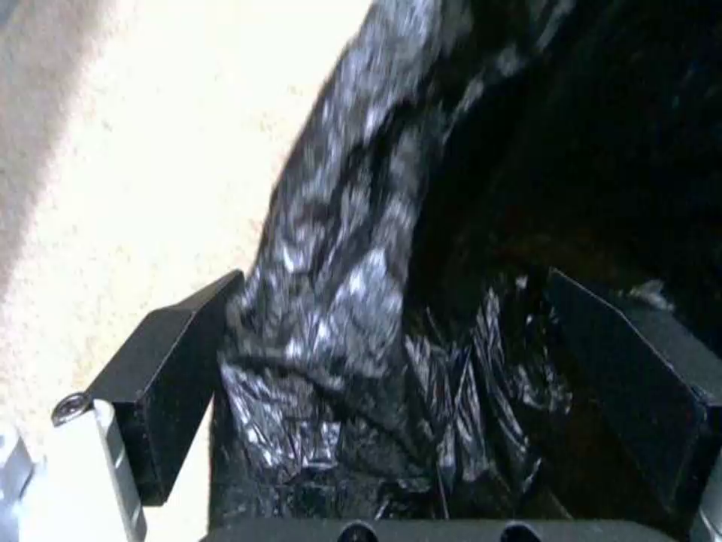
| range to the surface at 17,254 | 0.350 meters |
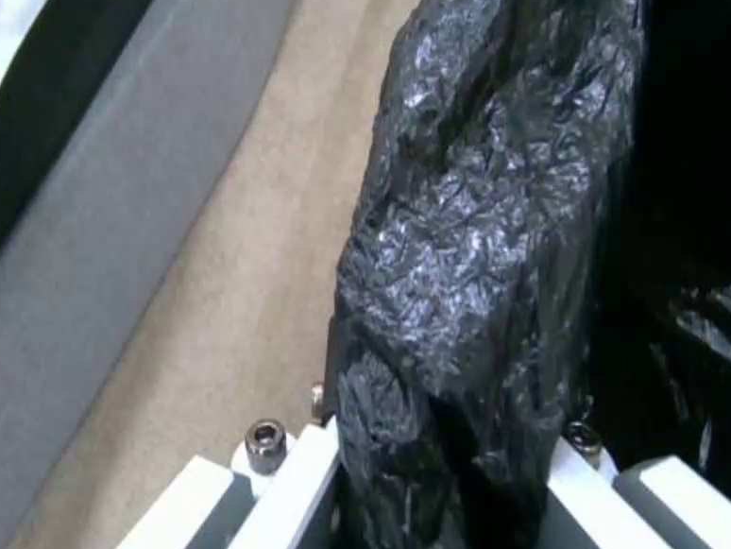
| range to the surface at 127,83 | 0.492 meters |
